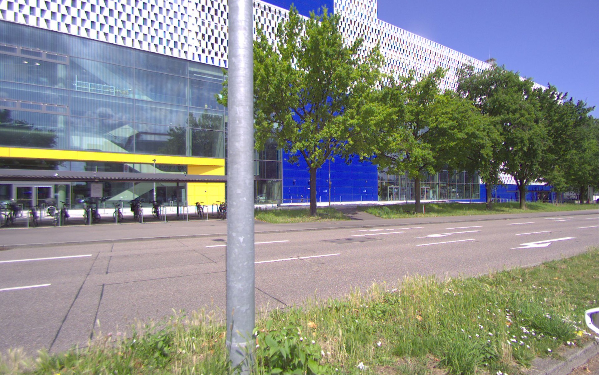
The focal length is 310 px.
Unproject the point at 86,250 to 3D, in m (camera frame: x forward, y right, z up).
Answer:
(8.96, -6.29, -1.69)

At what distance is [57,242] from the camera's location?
10.7 metres

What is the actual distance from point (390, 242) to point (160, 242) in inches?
311

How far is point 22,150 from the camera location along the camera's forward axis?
84.5 feet

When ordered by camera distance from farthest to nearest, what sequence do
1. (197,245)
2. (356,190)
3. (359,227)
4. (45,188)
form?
(356,190)
(45,188)
(359,227)
(197,245)

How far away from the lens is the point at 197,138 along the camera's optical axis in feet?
149

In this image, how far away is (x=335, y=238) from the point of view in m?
11.5

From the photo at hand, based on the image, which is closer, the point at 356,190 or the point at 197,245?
the point at 197,245

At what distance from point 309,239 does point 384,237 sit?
112 inches

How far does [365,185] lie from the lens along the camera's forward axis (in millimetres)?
46621

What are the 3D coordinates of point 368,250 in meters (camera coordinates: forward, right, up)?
(8.57, 1.87, -1.62)

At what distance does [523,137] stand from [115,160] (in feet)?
130

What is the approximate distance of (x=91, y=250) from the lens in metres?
8.87

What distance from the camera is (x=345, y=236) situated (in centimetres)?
1216

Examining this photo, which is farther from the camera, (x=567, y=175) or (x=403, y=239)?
(x=567, y=175)

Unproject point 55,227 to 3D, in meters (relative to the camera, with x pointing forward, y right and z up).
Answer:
(14.04, -11.26, -1.65)

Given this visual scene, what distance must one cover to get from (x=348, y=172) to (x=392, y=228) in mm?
29959

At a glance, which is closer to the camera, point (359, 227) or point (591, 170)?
point (359, 227)

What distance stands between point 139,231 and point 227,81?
13.1 m

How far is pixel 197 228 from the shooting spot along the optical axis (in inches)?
575

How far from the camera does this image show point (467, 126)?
24.0 m

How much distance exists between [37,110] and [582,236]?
122 feet

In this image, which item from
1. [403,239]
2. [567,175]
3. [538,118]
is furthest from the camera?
[567,175]
